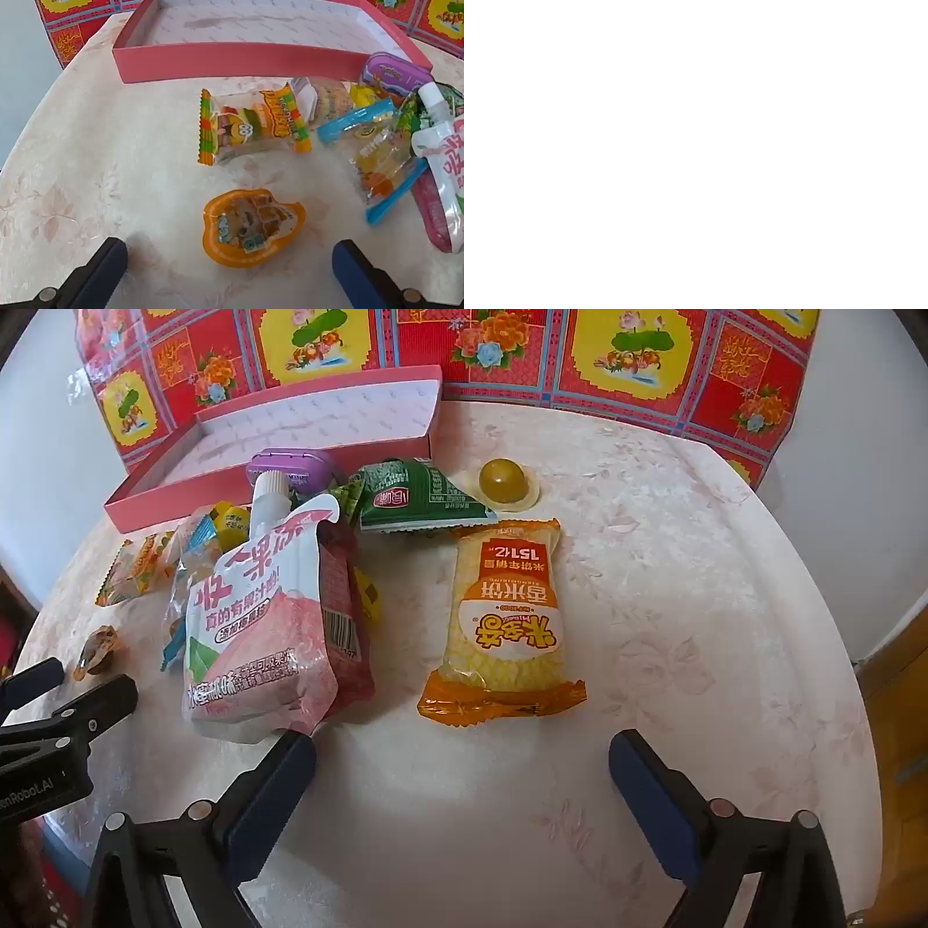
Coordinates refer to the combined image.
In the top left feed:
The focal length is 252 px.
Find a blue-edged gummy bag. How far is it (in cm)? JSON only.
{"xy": [375, 153], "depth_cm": 12.1}
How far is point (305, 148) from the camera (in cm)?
12.8
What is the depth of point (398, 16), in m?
0.26
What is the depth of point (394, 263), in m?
0.11
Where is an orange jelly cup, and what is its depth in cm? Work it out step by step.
Location: (253, 227)
Endpoints: (204, 228), (301, 228)
Span in the image = 301 − 204 = 97 px
Real span ≈ 4.4 cm
Depth = focal length × real span ÷ span in the image = 252 × 4.4 ÷ 97 = 11.4 cm
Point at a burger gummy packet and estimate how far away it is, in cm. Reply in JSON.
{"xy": [253, 126], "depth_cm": 13.0}
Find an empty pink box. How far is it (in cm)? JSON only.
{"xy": [239, 60], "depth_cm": 17.2}
